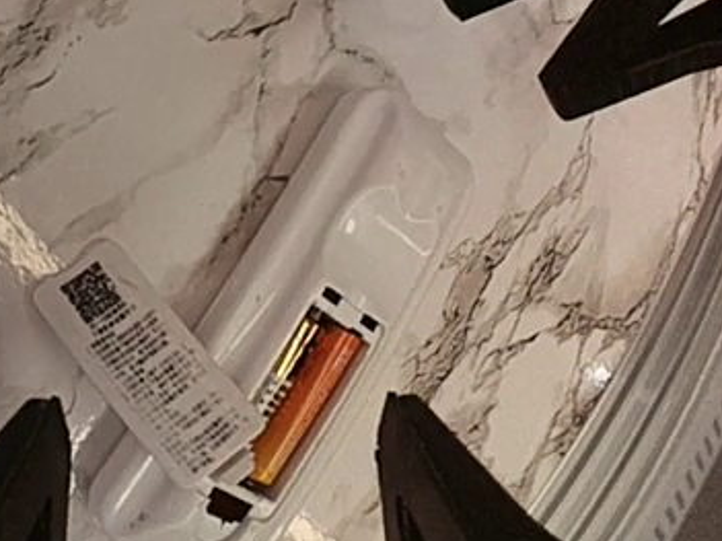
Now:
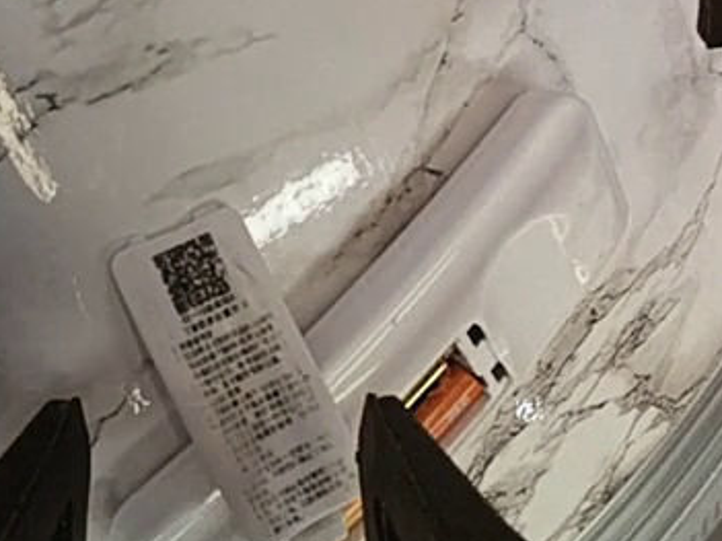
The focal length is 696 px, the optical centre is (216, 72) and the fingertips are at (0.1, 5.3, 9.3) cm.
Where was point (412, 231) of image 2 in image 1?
[265, 227]
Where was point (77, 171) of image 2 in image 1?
out of view
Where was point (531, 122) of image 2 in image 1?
[345, 119]
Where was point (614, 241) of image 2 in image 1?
[454, 195]
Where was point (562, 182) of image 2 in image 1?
[381, 159]
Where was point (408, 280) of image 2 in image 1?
[262, 265]
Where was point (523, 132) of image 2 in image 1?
[338, 129]
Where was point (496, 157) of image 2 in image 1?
[321, 154]
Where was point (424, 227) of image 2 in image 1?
[272, 222]
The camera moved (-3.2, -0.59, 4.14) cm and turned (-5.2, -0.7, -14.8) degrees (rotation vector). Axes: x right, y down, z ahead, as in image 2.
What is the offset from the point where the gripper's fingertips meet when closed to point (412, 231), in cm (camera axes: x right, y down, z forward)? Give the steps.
Match in image 1: (265, 227)
Lens distortion: small
With the camera's turn undone = (265, 227) rotated by (5.2, 0.7, 14.8) degrees = (240, 171)
Disparity in x = 240 − 412 = -172 px
Pixels from centre = 240 − 216 = 24 px
Depth = (focal length × move right − pixels from centre × move ahead) / disparity = (696 × (-3.2) − 24 × 4.14) / (-172) = (-2227.2 − 99.36) / (-172) = -2326.56 / (-172) = 13.5 cm
Right of the camera ≈ 4.0 cm
Down from the camera ≈ 3.2 cm
Offset = (right, down, depth) − fingertips = (4.0, 3.2, 13.5) − (0.1, 5.3, 9.3) = (3.9, -2.1, 4.2) cm
Between the fingers? no
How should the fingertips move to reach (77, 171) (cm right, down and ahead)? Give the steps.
Match in image 1: out of view, so can't triangulate
Depth by eye ≈ 10.8 cm
Right of the camera = (x − centre x) × depth / focal length = (77 − 216) × 10.8 / 696 = -2.2 cm
Down from the camera = (y − centre y) × depth / focal length = (171 − 72) × 10.8 / 696 = 1.5 cm
Offset = (right, down, depth) − fingertips = (-2.2, 1.5, 10.8) − (0.1, 5.3, 9.3) = (-2.3, -3.8, 1.5) cm
Between the fingers? no
